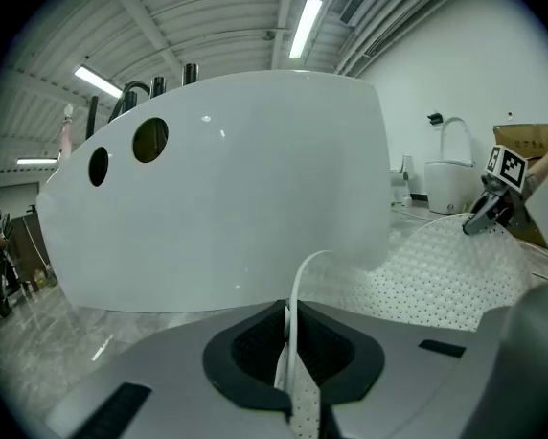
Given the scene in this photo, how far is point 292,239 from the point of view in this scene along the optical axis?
32.3 centimetres

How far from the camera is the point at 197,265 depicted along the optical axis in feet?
1.03

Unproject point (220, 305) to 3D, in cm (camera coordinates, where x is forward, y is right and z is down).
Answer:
(33.9, -14.4, 22.5)

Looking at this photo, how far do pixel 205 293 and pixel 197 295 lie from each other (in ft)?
0.08

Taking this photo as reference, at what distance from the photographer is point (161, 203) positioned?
28.5 cm

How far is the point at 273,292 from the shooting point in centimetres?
34.4

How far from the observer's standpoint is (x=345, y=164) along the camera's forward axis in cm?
30.4

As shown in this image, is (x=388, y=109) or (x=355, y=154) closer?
(x=355, y=154)

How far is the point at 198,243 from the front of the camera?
1.007 ft

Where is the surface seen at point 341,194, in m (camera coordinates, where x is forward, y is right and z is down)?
(0.315, 0.156, -0.061)

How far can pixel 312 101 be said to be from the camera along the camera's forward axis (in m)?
0.27

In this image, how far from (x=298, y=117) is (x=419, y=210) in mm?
1564

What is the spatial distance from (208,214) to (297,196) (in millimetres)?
194

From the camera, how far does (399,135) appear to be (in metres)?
1.64

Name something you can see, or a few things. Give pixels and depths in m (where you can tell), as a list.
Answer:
- mat [440,269]
- tub wall [229,202]: 0.299 m

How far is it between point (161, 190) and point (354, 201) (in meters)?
0.45

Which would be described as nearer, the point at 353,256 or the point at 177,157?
the point at 177,157

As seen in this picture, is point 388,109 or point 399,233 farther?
point 388,109
